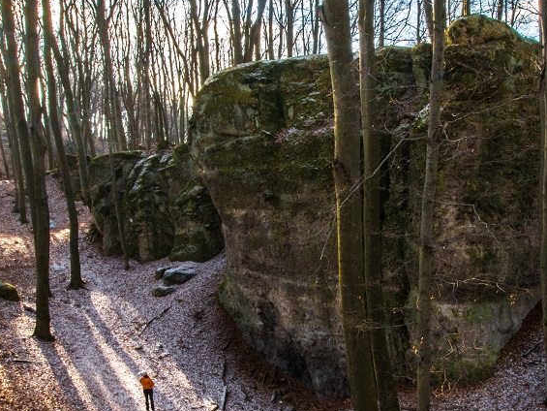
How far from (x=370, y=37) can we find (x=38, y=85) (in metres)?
13.7

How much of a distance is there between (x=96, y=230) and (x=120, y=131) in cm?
765

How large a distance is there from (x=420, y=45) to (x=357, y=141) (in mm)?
6898

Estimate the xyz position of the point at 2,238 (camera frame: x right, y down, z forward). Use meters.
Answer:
(-12.44, 1.66, 24.88)

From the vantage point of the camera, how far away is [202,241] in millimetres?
22030

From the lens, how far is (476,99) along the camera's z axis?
40.3ft

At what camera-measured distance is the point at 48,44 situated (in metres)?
19.7

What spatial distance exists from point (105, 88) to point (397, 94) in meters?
24.2

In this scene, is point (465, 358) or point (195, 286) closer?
point (465, 358)

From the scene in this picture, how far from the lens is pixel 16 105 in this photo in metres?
15.0

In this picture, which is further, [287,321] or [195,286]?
[195,286]

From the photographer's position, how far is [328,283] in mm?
14285

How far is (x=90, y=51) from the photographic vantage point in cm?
3133

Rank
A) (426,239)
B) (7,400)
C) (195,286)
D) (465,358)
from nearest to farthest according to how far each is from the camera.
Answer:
(426,239) < (7,400) < (465,358) < (195,286)

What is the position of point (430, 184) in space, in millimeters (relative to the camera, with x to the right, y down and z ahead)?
(2165, -281, 6742)

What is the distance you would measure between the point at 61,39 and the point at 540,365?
23.4m

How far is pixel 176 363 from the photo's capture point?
50.2ft

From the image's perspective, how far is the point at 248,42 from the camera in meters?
23.9

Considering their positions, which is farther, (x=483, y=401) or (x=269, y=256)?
(x=269, y=256)

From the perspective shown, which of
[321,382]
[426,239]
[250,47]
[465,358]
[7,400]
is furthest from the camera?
[250,47]

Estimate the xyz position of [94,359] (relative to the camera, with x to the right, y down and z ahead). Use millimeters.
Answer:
(-4988, 4365, 14483)

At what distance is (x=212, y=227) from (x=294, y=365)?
8.63 meters

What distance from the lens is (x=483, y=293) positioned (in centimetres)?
1228
